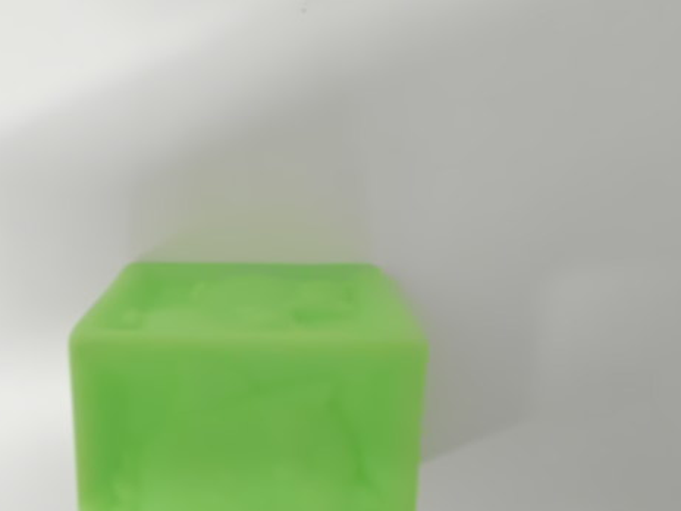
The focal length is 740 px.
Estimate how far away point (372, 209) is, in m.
0.16
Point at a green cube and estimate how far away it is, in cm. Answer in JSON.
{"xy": [245, 394], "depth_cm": 11.8}
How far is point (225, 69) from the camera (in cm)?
15.1
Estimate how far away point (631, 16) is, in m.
0.15
